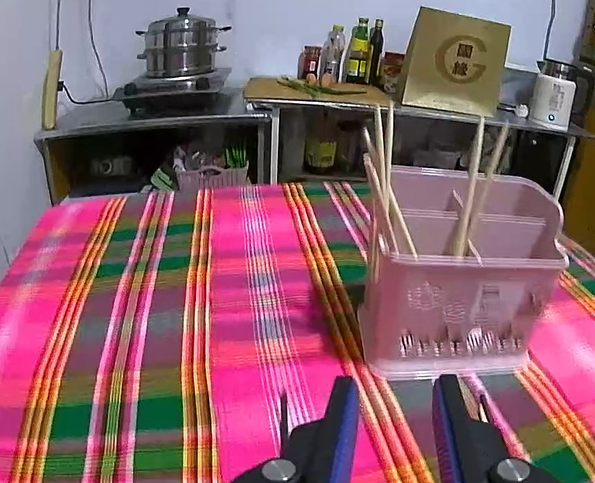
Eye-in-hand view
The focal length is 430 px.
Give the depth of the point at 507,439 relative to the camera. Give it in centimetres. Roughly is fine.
26 centimeters.
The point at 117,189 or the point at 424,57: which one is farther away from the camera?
The point at 117,189.
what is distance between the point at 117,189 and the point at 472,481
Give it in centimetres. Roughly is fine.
141 centimeters.
